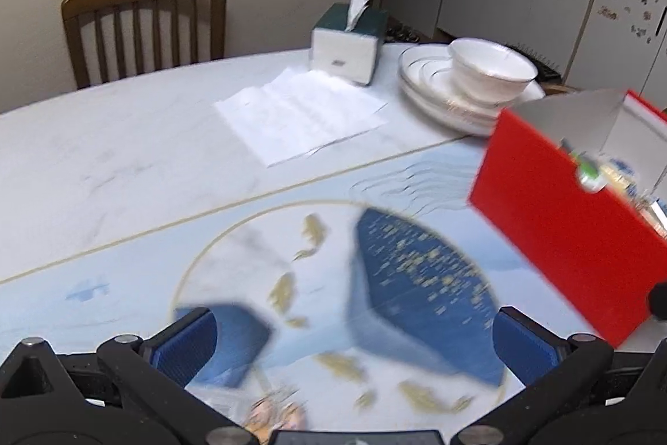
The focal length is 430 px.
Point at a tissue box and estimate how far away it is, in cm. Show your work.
Location: (349, 54)
Endpoints: (313, 29), (379, 50)
Apparent size = sqrt((379 - 313)**2 + (50 - 29)**2) = 69 px
True size ~ 9.0 cm
Depth = focal length * true size / apparent size = 430 * 9.0 / 69 = 56.1 cm
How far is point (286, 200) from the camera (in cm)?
39.0
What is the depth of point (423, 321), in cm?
31.2
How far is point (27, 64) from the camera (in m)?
0.87
